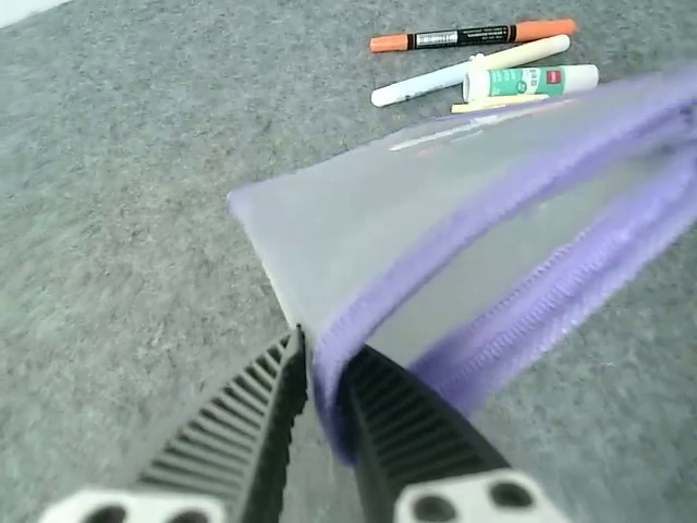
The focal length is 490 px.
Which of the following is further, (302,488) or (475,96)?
(475,96)

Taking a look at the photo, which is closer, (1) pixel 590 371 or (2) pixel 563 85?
(1) pixel 590 371

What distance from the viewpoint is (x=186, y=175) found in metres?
0.314

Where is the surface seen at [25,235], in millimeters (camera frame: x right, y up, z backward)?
(-196, 16, -301)

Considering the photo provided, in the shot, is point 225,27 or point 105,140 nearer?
point 105,140

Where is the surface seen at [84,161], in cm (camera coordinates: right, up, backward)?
(-17.1, 6.5, -32.1)

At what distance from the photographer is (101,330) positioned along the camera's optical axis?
0.275m

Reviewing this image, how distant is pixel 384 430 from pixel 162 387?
20.3 centimetres

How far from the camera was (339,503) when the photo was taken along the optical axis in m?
0.237

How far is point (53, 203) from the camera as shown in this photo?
0.309 m

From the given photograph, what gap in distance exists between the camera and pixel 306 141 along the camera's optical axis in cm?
32.1

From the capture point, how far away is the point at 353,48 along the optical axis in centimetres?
35.2

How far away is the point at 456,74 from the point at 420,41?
3.7cm

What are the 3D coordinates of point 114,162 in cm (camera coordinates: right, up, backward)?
(-15.0, 6.4, -32.0)

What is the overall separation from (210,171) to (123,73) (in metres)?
0.110

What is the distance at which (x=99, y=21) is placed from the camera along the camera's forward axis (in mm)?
372

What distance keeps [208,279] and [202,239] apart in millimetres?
27

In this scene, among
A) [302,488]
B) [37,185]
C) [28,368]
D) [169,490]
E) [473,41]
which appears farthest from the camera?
[473,41]

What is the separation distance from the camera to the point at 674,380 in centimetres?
25.5

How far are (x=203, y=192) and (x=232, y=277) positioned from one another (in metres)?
0.062

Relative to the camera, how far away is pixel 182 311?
27.8cm

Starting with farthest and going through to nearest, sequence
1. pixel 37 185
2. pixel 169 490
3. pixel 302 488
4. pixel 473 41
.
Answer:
pixel 473 41 → pixel 37 185 → pixel 302 488 → pixel 169 490

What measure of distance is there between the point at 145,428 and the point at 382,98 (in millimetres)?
244
